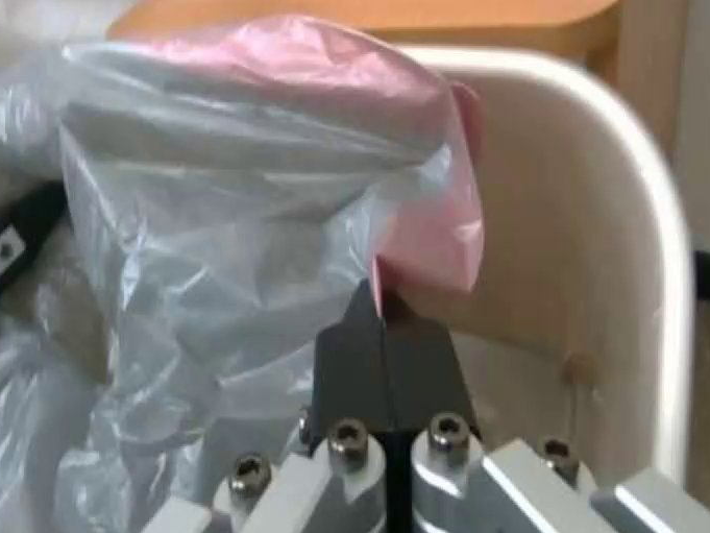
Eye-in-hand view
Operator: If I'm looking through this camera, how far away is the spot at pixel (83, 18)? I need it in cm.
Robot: 47.4 cm
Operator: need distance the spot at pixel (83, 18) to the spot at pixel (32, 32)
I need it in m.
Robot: 0.050 m
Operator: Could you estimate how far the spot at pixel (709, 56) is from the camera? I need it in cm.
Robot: 51.4 cm
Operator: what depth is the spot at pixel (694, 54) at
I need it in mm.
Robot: 519 mm
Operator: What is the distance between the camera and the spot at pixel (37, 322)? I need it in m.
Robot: 0.210 m
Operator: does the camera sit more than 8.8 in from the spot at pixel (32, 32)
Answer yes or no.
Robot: yes
